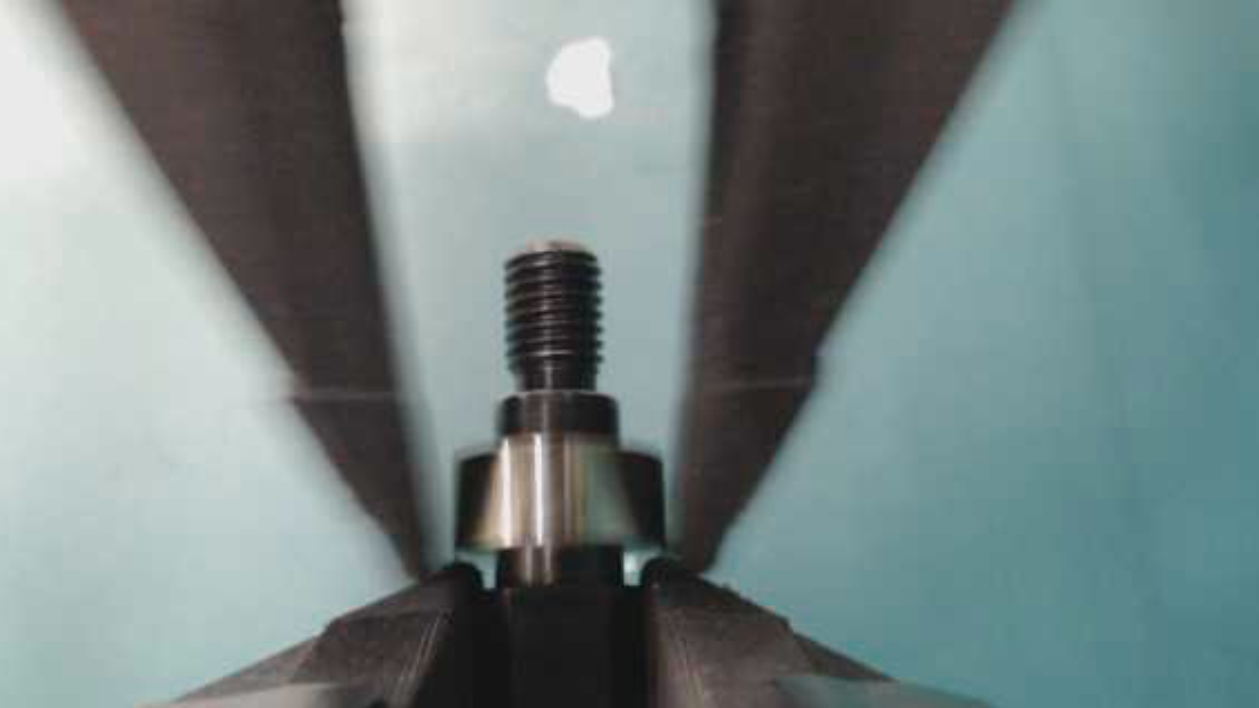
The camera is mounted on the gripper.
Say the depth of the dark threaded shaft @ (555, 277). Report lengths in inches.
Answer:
6.2 inches
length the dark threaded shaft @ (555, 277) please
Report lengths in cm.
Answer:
1.6 centimetres
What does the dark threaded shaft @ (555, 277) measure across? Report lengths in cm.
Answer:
1.0 centimetres
